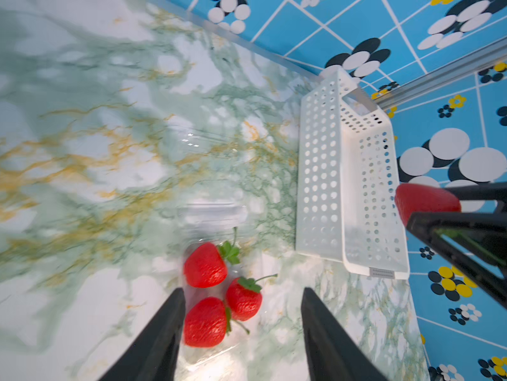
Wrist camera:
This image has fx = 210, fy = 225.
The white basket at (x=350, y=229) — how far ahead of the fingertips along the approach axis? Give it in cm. 27.6 centimetres
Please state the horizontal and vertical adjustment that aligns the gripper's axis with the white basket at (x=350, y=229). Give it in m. 0.223 metres to the right and 0.188 metres down
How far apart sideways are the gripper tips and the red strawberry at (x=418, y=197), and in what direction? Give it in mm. 150 millimetres to the right
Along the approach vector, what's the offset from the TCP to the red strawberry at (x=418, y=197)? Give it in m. 0.091 metres
